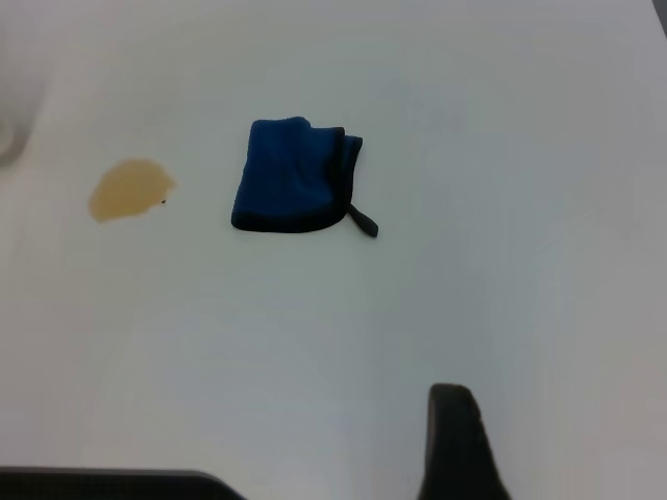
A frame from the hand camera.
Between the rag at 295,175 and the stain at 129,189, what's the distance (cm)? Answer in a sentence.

The real-world distance between the rag at 295,175 and the stain at 129,189 is approximately 15.8 cm.

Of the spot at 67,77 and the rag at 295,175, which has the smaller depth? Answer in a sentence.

In the comparison between the spot at 67,77 and the rag at 295,175, the closer to the camera is the rag at 295,175.

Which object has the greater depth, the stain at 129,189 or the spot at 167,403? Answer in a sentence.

When the stain at 129,189 and the spot at 167,403 are compared by camera distance, the farther is the stain at 129,189.

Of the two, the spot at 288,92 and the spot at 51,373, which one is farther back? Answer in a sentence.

For the spot at 288,92 versus the spot at 51,373, the deeper object is the spot at 288,92.

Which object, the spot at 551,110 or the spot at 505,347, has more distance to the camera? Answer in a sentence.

Between the spot at 551,110 and the spot at 505,347, the greater distance from the camera belongs to the spot at 551,110.

